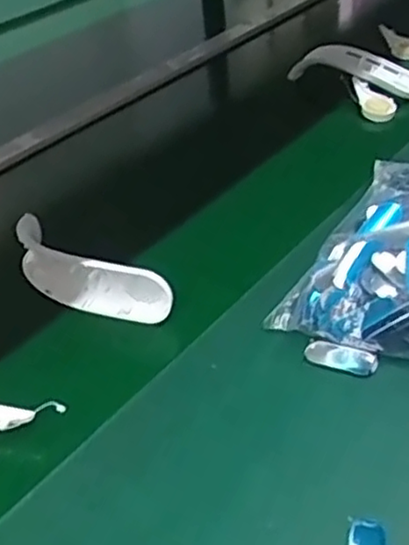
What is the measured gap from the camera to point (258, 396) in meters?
0.55

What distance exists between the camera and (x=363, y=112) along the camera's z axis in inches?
35.08

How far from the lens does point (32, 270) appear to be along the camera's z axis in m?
0.69

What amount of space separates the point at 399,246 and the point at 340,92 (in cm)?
48.8

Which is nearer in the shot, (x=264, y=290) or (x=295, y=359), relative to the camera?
(x=295, y=359)

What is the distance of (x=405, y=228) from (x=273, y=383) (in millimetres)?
183

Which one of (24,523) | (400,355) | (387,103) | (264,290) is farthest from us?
(387,103)

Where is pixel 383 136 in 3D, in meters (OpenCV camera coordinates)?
(0.239, -0.182, 0.903)

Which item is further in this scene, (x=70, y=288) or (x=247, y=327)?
(x=70, y=288)

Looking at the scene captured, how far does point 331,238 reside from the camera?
630mm

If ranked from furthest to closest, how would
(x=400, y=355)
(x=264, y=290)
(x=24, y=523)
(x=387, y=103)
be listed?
(x=387, y=103) → (x=264, y=290) → (x=400, y=355) → (x=24, y=523)

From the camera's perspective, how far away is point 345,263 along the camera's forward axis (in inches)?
23.01

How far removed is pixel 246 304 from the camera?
621mm

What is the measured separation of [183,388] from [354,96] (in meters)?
0.57

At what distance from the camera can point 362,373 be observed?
0.55 meters

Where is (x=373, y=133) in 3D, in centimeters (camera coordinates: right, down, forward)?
(22.6, -18.6, 90.5)

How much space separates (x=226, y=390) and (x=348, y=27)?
2.25 metres

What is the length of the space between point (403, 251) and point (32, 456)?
1.132 feet

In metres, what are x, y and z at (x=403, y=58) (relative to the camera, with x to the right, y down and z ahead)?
(0.311, -0.335, 1.050)

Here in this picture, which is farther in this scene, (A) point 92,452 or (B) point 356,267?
(B) point 356,267

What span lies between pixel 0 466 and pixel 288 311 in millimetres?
259

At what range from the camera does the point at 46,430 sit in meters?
0.57

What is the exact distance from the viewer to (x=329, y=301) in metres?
0.57
